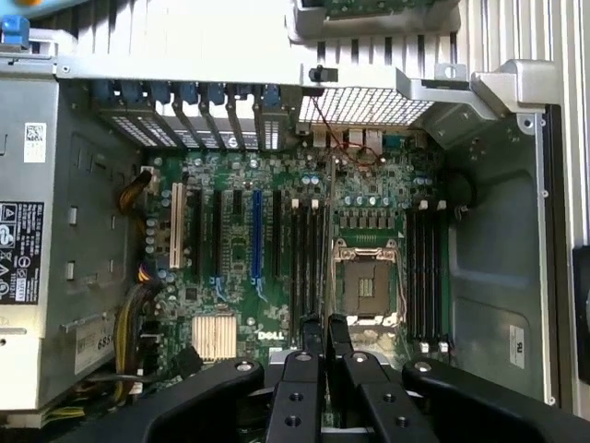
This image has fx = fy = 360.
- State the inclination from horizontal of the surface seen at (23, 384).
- 8°
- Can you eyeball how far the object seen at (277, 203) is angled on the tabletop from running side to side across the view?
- 89°
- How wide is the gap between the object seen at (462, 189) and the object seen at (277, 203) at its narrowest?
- 17.8 centimeters
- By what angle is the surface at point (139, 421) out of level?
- 79°
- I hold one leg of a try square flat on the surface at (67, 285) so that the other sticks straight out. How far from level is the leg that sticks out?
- 1°
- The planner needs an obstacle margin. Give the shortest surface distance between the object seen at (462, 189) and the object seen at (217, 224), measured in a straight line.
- 24.0 centimeters
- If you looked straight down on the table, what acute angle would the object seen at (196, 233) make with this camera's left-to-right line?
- 89°
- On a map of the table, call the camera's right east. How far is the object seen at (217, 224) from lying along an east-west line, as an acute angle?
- 89°
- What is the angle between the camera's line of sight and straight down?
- 9°
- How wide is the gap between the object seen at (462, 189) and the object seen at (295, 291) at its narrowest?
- 16.2 centimeters
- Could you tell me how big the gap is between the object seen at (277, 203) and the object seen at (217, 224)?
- 5.1 centimeters
